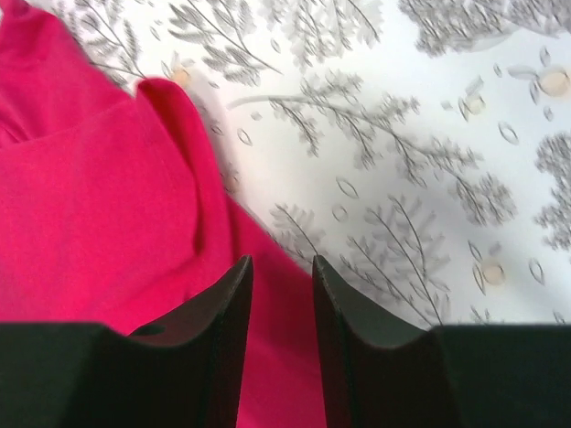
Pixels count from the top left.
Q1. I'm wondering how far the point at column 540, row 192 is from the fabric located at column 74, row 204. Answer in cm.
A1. That's roughly 21.7 cm.

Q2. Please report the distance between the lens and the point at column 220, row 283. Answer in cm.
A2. The camera is 10.9 cm from the point at column 220, row 283.

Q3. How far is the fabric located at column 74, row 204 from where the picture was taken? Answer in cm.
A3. 19.4 cm, roughly.

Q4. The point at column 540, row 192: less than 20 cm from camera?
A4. Yes

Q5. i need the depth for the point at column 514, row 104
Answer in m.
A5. Maybe 0.132 m.

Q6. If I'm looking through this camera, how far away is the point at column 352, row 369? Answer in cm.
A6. Depth: 5.9 cm.

